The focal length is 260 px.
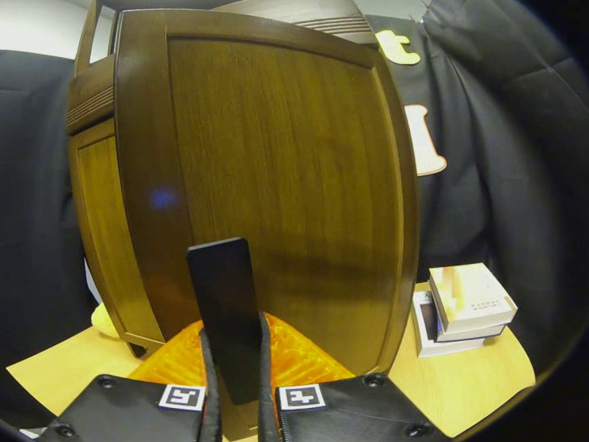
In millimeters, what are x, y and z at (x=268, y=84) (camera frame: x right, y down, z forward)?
(-15, -116, 166)

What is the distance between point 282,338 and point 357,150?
19.0 centimetres

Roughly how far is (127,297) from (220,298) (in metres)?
0.405

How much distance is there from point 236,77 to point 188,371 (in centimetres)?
19.9

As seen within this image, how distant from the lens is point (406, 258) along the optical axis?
0.945ft

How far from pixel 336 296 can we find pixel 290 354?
0.476 feet

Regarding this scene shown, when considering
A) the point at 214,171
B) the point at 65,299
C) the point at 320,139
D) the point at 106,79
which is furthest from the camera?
the point at 65,299

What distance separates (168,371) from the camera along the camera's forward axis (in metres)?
0.076

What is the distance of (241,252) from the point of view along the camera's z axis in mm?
116

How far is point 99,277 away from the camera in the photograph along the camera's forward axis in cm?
38.3

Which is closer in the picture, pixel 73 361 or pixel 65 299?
pixel 73 361

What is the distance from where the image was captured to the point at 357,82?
0.722 ft

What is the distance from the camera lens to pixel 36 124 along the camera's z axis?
1.985ft

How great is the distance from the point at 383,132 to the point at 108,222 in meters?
0.438

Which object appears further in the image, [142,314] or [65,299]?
[65,299]

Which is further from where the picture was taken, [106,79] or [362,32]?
[106,79]

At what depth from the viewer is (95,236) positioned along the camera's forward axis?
36.2 cm

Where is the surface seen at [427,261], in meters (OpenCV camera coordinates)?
(0.551, 0.185, 0.928)

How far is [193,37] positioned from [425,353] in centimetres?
64.8

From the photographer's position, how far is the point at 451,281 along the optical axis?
0.534m

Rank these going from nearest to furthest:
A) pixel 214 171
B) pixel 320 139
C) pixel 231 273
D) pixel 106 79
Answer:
pixel 231 273 → pixel 214 171 → pixel 320 139 → pixel 106 79

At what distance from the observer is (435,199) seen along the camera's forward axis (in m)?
0.883

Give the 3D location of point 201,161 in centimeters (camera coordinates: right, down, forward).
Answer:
(-5.7, -4.2, 14.6)
